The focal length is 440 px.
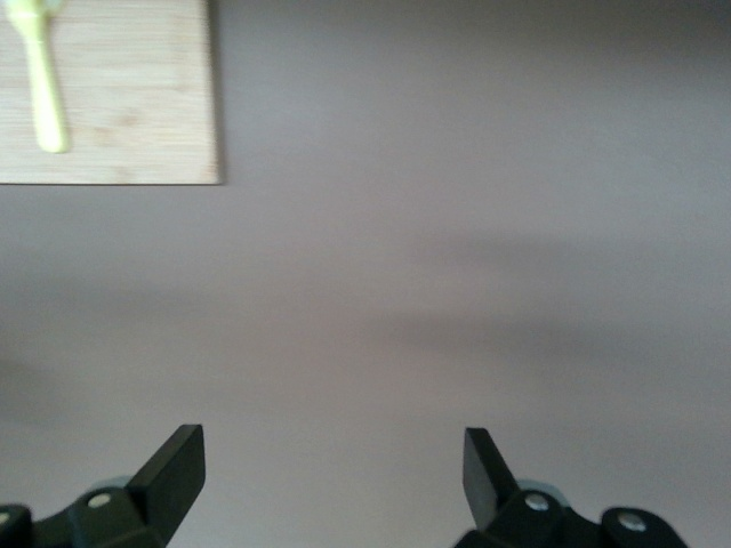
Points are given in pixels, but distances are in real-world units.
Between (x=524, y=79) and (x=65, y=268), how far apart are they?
531 mm

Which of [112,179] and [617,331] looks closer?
[112,179]

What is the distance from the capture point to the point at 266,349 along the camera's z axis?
1.672 feet

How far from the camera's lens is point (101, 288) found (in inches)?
19.57

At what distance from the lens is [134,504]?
113 mm

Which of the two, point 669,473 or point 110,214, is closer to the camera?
point 110,214

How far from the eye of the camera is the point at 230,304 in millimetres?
498

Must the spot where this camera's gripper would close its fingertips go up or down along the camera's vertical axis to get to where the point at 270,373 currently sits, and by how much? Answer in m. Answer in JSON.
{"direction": "down", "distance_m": 0.055}

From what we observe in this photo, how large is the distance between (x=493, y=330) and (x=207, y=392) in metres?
0.343

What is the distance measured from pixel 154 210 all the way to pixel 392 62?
0.293 meters

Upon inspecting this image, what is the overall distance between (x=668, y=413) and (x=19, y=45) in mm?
798

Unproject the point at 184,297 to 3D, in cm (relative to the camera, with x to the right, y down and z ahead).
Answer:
(-20.8, 2.4, 49.7)

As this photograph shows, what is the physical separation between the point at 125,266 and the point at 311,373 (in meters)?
0.241

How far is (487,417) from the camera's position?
1.711 ft

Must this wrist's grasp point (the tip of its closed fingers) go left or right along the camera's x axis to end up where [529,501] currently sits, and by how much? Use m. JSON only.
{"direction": "right", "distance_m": 0.049}

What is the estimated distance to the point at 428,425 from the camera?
52.6cm

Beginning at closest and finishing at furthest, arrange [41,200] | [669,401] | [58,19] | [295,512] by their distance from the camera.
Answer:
[58,19], [41,200], [669,401], [295,512]

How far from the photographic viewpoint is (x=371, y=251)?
0.478 meters

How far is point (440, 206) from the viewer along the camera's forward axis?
46.4 centimetres

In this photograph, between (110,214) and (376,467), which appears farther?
(376,467)

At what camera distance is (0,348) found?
20.41 inches

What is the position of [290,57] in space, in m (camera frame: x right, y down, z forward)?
(-0.077, -0.215, 0.433)

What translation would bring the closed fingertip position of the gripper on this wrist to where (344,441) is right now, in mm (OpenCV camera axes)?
(-18, 141, 372)

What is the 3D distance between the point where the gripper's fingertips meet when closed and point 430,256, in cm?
33.3

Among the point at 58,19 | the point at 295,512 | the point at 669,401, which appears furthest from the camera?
the point at 295,512

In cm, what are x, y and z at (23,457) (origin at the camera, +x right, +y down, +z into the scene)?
(-43.6, 23.0, 55.4)

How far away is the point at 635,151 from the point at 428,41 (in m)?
0.236
